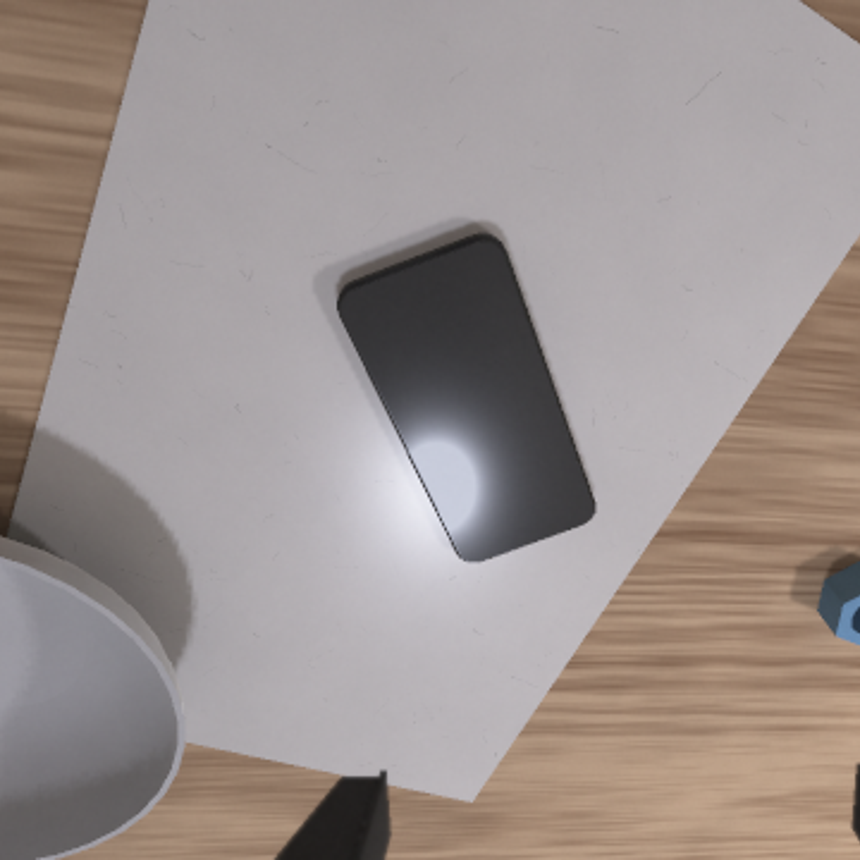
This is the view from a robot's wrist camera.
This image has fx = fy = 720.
**Question:** Is the phone located at [469, 395] within 1 inch of the gripper's line of approach? Reply YES or NO.
**Answer:** NO

**Question:** What's the range from the camera to the phone located at [469, 395]? No need to be exact.
**Answer:** 12 inches

**Question:** tcp to the spot at pixel [634, 679] along the approach axis, how far
No need to be exact.
**Answer:** 12 inches

**Question:** From the jaws, how far left or right is the nut located at [854, 593]? No need to be exact.
**Answer:** right 6 inches

**Question:** Is the target, the spot at pixel [634, 679], left or right of where the fingers are?
**Answer:** right

